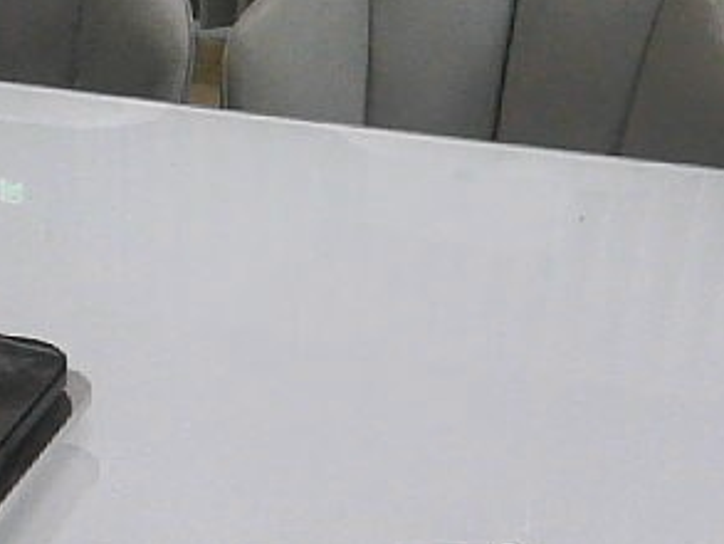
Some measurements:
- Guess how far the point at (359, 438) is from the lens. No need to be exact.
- Looks like 50 centimetres.
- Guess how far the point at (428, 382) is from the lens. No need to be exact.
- Looks like 55 centimetres.
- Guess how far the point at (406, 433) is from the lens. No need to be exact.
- Looks like 51 centimetres.
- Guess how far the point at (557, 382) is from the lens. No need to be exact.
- Looks like 56 centimetres.
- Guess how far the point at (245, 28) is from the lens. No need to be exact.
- Looks like 111 centimetres.
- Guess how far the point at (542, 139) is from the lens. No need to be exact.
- Looks like 118 centimetres.
